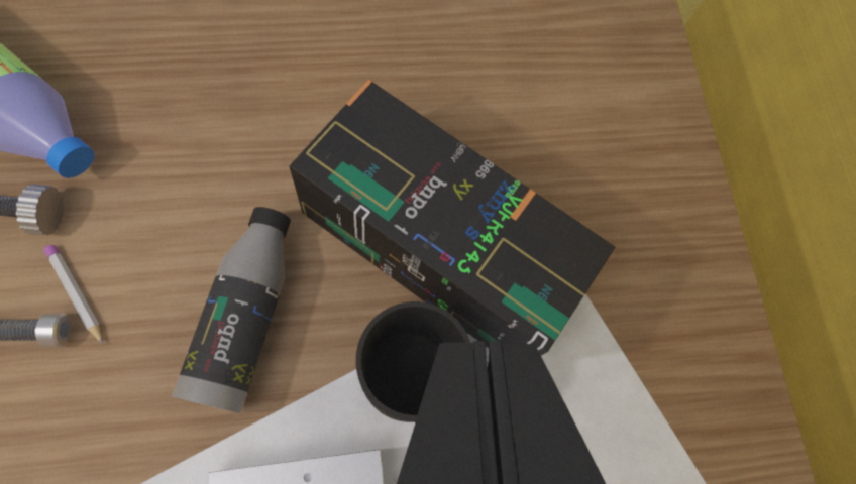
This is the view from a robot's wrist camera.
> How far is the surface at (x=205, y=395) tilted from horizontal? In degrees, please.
8
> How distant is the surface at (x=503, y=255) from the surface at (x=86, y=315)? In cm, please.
31
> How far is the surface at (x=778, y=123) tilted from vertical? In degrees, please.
0
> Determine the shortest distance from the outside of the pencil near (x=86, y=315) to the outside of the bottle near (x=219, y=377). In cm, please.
7
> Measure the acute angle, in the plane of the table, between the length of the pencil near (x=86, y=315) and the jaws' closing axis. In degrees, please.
54
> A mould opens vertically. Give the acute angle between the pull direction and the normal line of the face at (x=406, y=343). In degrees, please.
0
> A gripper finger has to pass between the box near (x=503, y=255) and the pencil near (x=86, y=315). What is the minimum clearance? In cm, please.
17
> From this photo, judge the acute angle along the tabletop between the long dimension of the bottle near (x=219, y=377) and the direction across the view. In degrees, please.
77
